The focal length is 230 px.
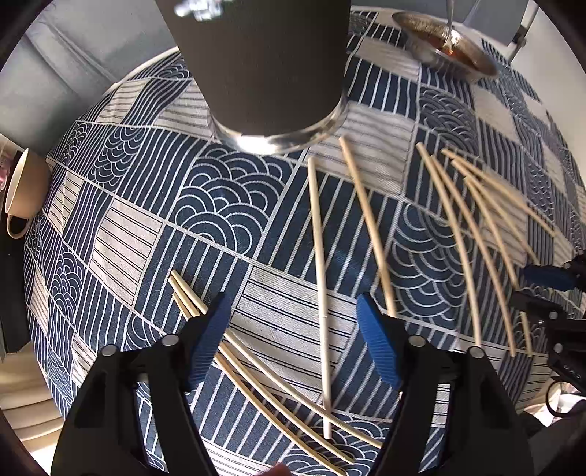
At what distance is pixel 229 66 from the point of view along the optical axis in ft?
0.272

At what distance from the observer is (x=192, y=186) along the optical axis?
0.149 m

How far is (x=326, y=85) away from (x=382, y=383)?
0.190 m

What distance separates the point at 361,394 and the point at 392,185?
0.460ft

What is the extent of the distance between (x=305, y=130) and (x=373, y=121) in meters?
0.059

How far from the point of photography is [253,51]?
0.244 feet

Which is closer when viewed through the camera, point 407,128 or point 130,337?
point 130,337

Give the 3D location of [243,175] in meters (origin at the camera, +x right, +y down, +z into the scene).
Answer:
(-0.033, -0.043, 0.149)

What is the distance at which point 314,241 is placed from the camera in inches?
5.34

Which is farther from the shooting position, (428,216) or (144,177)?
(144,177)

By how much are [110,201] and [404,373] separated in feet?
0.782

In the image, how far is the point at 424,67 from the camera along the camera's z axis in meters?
0.166

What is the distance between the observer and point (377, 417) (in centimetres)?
10.8

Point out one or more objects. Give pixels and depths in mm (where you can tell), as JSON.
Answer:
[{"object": "single chopstick", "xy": [319, 278], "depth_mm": 130}, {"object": "tall dark cup", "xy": [264, 62], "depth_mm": 82}, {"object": "beige mug", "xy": [22, 193]}, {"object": "blue patterned tablecloth", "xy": [219, 204], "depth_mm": 145}]

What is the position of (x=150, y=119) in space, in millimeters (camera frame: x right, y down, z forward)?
(-141, -119, 170)

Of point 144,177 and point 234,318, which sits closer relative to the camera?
point 234,318

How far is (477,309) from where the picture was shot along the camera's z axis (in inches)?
4.54

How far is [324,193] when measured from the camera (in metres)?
0.142
